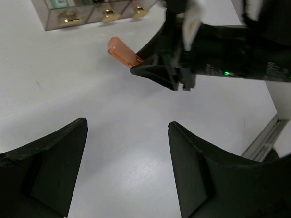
What lateral correction lines the TCP up with the bins at (87, 13) in cm? -> Left 8.0 centimeters.
How far forward is the bins at (87, 13), measured from the fingertips along where the gripper points in cm? -> 25.9 centimeters.
